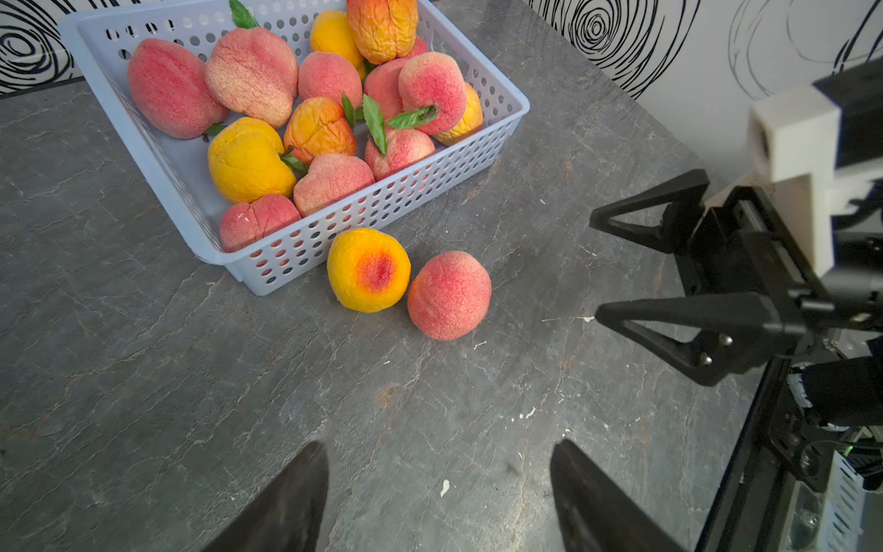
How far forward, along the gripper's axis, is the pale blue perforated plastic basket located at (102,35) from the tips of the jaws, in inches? Approx. 10.1 inches.
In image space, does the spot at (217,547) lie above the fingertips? No.
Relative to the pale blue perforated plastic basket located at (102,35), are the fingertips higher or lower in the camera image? The fingertips are lower in the camera image.
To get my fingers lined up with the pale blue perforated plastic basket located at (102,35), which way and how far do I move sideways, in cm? 28.3 centimeters left to line up with the pale blue perforated plastic basket located at (102,35).
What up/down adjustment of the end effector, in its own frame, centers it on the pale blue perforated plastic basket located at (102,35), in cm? For the arm to point straight at the pale blue perforated plastic basket located at (102,35), its up/down shift in the gripper's frame is 14.2 centimeters up.
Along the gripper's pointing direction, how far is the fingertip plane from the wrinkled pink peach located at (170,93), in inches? Looks like 9.7 inches.
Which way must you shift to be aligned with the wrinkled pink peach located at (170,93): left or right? Confirmed: left.
